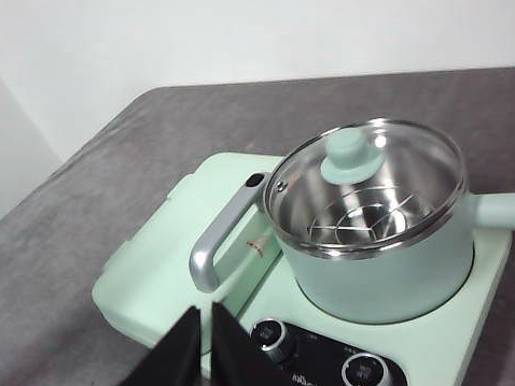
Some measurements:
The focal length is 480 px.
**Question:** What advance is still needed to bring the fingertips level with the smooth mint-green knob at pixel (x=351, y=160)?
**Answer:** 0.260 metres

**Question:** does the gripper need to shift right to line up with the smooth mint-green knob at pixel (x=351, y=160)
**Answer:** yes

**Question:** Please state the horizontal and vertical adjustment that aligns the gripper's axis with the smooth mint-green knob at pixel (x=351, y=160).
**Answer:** right 0.115 metres, then down 0.032 metres

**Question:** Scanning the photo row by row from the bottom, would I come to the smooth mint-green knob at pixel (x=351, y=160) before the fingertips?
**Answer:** no

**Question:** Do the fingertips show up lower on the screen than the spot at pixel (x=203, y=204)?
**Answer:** yes

